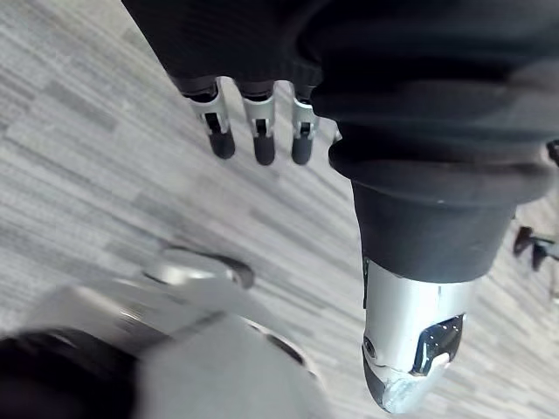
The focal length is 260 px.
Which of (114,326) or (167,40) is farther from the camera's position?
(114,326)

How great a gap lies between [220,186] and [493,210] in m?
0.582

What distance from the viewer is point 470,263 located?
84mm

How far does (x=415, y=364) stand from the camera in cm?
12.1

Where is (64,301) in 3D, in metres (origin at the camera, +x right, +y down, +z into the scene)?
(-0.154, 0.058, 0.182)

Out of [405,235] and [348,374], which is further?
[348,374]

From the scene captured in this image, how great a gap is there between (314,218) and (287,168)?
0.160m

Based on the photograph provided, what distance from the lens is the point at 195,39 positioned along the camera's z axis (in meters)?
0.089

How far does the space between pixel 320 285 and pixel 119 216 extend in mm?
542

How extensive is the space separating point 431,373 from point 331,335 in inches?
30.02

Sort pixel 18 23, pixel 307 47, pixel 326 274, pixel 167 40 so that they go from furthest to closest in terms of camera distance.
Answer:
pixel 326 274
pixel 18 23
pixel 167 40
pixel 307 47

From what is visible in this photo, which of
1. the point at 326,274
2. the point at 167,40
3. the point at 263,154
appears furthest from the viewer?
the point at 326,274

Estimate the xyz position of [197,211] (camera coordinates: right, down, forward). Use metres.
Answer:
(-0.202, -0.013, 0.596)

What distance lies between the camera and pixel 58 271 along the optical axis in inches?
20.09

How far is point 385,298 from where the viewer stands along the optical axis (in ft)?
0.328

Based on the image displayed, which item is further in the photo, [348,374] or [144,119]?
[348,374]

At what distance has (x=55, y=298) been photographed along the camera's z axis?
0.192 meters

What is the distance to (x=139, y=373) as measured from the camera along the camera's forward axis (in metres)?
0.141

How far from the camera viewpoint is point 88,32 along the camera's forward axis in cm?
49.0

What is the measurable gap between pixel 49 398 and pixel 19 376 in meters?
0.018

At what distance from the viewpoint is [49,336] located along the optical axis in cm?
13.8

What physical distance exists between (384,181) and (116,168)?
1.951 ft

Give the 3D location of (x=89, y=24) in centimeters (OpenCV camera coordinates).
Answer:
(-37.0, -36.0, 48.9)
